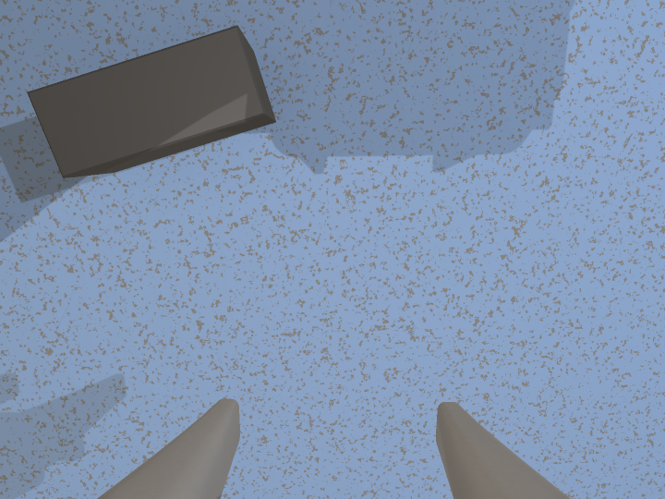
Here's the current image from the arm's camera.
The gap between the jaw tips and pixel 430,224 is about 6.8 inches.
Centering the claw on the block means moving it 3.0 inches left and 3.1 inches up.
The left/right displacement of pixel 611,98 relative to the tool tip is 5.8 inches right.
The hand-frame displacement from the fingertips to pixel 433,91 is 2.0 inches right, 3.5 inches up and 6.5 inches forward.
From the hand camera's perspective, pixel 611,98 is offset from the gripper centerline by 3.3 inches up.
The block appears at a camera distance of 7.7 inches.
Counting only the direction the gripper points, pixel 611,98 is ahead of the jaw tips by 6.7 inches.
